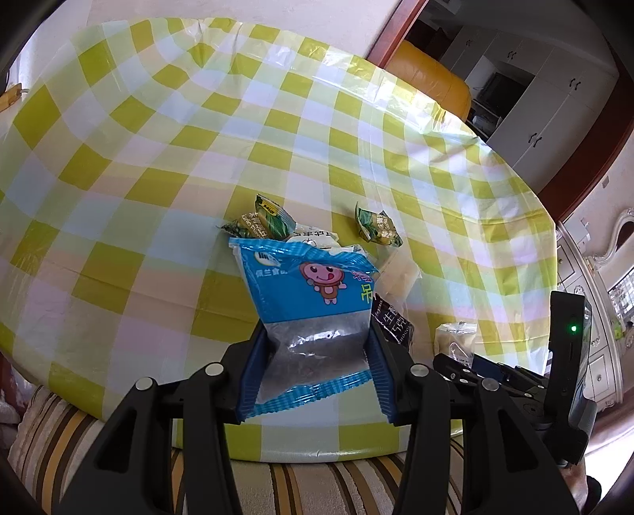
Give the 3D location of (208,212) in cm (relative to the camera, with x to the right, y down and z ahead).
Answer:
(-10.6, -4.9, 21.6)

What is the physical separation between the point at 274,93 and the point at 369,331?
450mm

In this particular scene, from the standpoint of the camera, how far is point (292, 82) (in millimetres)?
382

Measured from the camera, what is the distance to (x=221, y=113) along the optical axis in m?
0.32

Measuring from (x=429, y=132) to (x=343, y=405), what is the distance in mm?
601

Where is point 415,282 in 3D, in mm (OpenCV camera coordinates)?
(116, 23, 275)

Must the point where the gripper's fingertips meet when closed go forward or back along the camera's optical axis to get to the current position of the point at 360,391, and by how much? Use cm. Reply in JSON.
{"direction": "forward", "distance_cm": 4.6}

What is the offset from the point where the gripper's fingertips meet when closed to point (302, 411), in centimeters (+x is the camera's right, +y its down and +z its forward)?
(-1.1, 7.1, 2.2)

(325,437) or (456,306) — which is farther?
(456,306)

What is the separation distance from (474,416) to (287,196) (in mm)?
266

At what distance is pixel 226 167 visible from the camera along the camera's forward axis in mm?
263

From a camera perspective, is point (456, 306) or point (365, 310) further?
point (456, 306)

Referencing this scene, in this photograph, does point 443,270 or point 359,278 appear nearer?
point 359,278

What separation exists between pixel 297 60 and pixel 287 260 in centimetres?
49.6

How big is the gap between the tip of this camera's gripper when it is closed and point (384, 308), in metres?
0.09

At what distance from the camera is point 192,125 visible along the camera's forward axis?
283 millimetres

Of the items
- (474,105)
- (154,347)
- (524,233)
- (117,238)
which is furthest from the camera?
(474,105)

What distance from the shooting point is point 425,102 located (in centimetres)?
45.2

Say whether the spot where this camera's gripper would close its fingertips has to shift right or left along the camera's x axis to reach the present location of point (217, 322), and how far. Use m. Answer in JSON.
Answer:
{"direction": "left", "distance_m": 0.074}

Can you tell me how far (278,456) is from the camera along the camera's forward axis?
12.7cm

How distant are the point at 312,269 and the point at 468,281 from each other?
33.1 centimetres

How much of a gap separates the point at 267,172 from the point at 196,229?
0.410ft

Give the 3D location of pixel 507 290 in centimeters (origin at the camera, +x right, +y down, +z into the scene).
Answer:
(36.1, 5.1, 36.2)

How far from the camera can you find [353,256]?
0.377 ft

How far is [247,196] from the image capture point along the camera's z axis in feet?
0.81

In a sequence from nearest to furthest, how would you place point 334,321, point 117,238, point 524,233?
point 334,321 < point 117,238 < point 524,233

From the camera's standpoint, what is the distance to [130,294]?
146mm
